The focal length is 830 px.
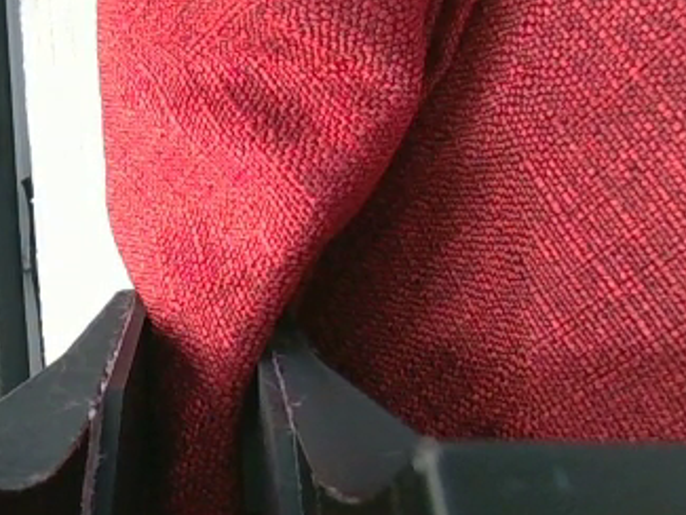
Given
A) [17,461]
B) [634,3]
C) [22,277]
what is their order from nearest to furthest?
[17,461], [634,3], [22,277]

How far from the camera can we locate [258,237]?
110mm

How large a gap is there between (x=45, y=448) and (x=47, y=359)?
17.1 centimetres

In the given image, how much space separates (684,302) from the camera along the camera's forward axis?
9.9 cm

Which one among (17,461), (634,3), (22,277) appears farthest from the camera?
(22,277)

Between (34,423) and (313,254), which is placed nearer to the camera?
(34,423)

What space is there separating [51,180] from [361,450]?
18.3 cm

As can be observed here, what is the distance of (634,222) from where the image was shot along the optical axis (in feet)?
0.34

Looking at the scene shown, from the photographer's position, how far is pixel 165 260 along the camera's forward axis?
0.384 ft

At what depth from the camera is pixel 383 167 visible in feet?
0.38

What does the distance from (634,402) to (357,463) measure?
1.70 inches

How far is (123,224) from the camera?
0.409ft

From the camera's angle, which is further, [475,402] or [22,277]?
[22,277]

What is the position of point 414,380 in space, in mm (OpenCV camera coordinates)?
(10, 18, 124)

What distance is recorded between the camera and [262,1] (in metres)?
0.10

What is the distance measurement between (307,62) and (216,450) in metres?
0.05

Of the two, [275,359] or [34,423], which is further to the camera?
[275,359]

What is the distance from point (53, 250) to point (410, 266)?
0.475 feet

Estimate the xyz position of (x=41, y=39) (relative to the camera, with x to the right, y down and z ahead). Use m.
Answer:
(-0.093, -0.068, 0.243)

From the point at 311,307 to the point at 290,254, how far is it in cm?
2.7

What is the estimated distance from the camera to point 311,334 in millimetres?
134

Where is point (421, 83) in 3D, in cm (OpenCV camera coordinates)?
(1.0, -2.3, 11.2)

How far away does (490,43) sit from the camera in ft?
0.38
